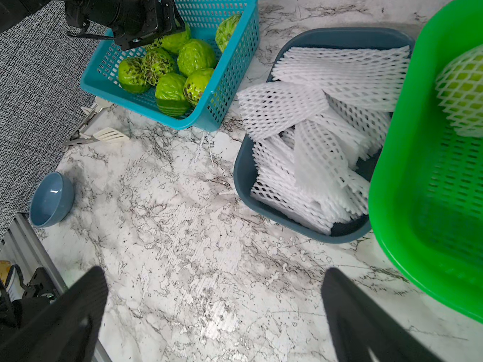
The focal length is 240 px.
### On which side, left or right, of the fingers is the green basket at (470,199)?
Right.

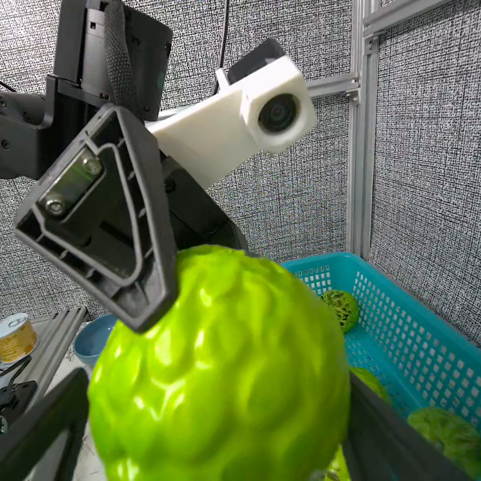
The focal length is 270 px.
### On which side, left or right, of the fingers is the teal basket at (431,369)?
Right.

